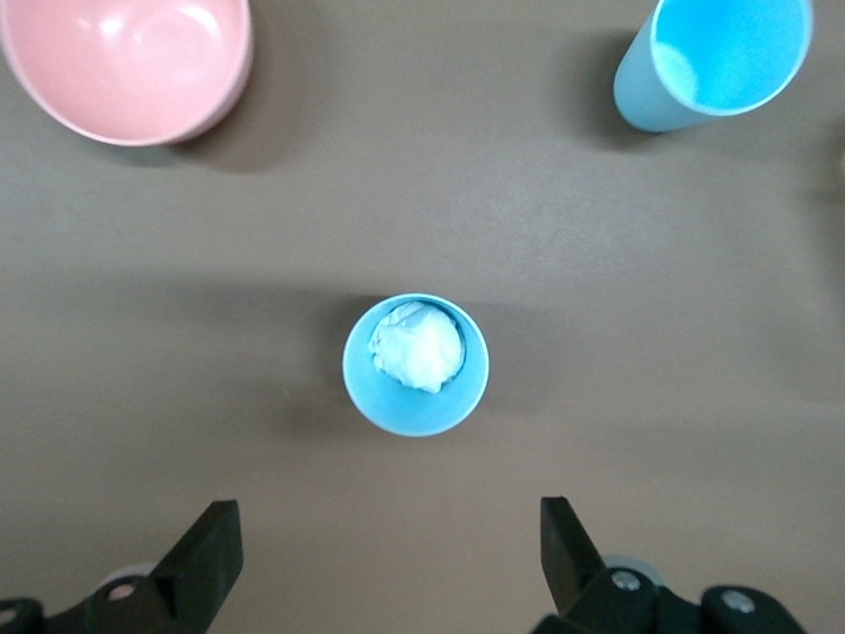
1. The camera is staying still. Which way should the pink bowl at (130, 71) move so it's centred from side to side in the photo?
right
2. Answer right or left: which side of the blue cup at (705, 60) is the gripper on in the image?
left
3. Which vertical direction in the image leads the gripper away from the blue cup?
down
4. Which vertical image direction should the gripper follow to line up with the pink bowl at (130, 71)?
up
